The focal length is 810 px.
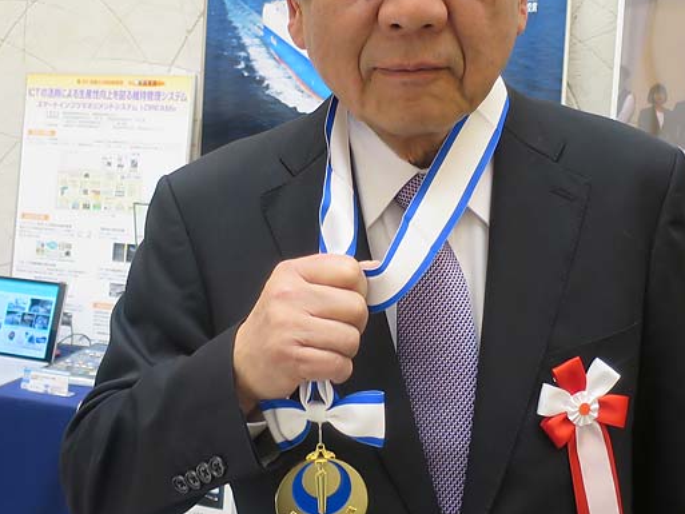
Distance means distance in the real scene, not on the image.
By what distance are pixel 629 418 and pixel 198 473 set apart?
19.8 inches

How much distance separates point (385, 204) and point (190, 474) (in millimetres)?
355

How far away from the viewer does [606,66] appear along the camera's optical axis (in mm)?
2388

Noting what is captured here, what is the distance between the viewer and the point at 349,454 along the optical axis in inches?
33.8

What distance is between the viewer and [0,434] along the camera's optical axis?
2.64 m

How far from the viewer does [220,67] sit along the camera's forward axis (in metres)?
2.78

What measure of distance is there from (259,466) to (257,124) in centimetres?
209

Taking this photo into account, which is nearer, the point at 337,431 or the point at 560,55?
the point at 337,431

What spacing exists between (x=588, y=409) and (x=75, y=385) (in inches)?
83.4

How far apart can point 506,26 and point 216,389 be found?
1.53ft

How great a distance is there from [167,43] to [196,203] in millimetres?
2124

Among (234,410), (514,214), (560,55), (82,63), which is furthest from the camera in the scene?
(82,63)

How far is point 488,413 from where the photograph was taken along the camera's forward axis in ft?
2.80

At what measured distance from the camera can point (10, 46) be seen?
320 centimetres

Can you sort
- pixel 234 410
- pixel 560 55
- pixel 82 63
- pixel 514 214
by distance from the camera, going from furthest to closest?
pixel 82 63 > pixel 560 55 > pixel 514 214 > pixel 234 410

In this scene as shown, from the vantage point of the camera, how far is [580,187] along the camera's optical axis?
935 mm

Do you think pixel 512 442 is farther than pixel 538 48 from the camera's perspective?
No

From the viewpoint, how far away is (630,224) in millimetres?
928

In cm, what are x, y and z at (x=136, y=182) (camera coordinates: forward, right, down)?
(290, -73, -27)

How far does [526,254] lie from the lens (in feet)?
2.95

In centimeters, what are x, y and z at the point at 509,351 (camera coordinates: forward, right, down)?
(87, 18, 10)

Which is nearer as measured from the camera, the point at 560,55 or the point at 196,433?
the point at 196,433

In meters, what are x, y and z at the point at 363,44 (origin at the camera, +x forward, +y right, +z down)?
(0.80, 0.02, -0.21)
